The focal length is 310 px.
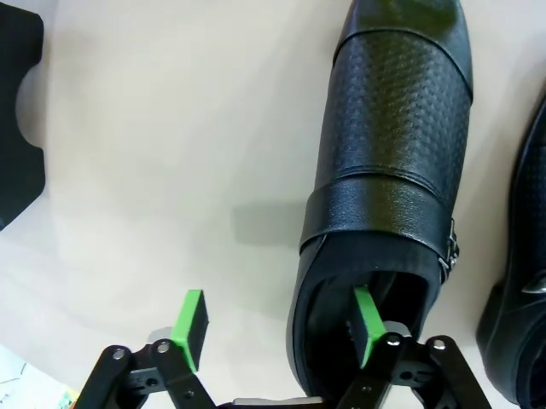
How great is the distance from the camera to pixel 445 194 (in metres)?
0.126

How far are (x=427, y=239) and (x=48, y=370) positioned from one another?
0.570 m

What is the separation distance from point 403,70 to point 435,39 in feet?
0.103

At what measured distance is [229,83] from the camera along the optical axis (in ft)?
0.606

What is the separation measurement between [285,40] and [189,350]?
174 mm

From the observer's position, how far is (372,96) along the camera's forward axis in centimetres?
12.6

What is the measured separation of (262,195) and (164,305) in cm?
14.1

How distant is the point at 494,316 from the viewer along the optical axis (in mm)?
190

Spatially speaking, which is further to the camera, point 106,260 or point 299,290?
point 106,260

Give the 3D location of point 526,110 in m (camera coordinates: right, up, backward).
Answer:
(0.178, 0.070, -0.157)

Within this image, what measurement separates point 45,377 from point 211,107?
824 mm

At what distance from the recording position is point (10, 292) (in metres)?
0.313

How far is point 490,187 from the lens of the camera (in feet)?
0.593

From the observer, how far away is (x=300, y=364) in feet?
0.470

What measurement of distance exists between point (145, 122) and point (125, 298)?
0.167 metres

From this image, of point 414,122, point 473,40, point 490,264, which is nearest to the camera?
point 414,122

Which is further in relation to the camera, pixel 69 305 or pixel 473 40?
pixel 69 305

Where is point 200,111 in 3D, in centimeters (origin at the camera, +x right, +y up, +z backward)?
(-4.8, 6.6, -19.4)

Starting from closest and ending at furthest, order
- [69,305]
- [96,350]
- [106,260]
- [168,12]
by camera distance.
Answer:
[168,12] → [106,260] → [69,305] → [96,350]

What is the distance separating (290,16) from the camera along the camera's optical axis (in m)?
0.164

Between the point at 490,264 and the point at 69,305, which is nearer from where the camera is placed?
the point at 490,264

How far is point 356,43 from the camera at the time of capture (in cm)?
13.4

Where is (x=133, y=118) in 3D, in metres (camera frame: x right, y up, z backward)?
(-0.101, 0.066, -0.202)
